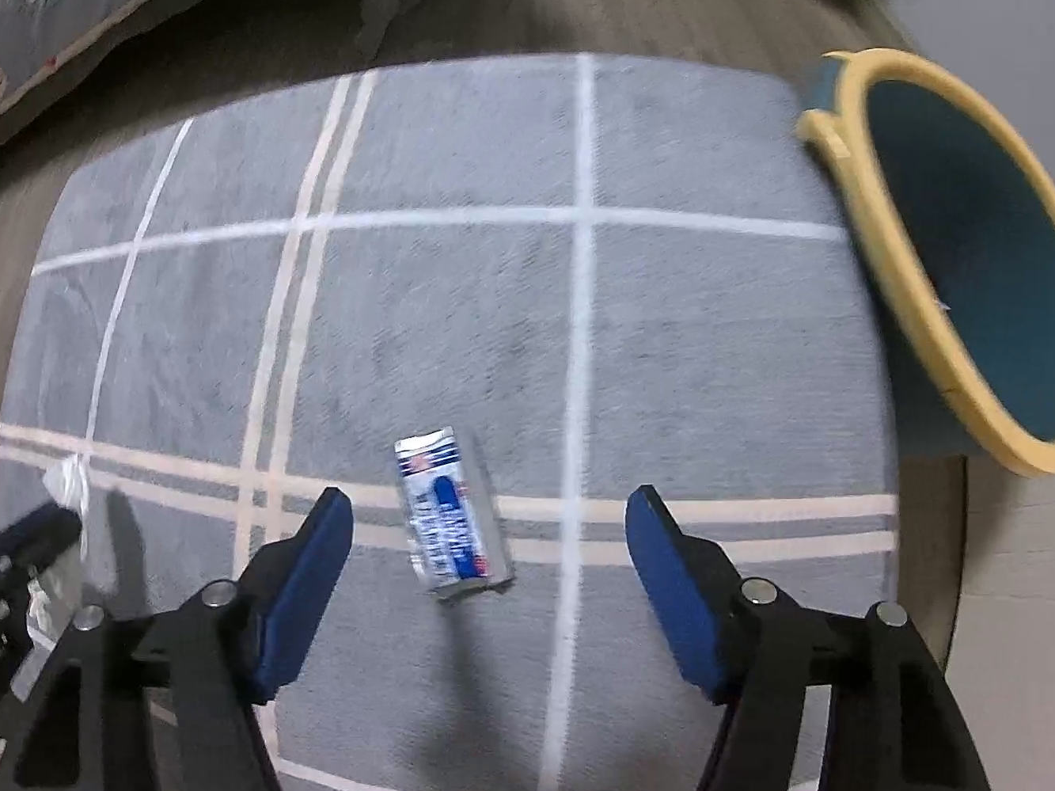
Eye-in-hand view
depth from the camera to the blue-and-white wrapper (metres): 0.159
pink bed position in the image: not in the image
